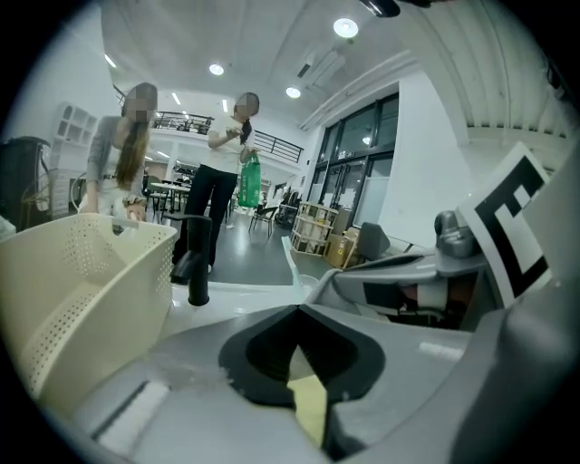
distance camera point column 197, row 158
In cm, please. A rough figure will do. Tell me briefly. From the viewpoint of this photo, point column 197, row 158 is 408 cm away.
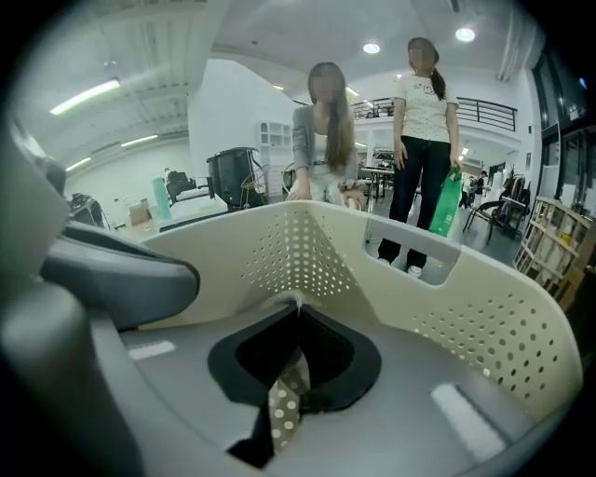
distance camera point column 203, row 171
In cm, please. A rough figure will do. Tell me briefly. From the viewpoint of this photo, point column 203, row 171 is 218 cm away.
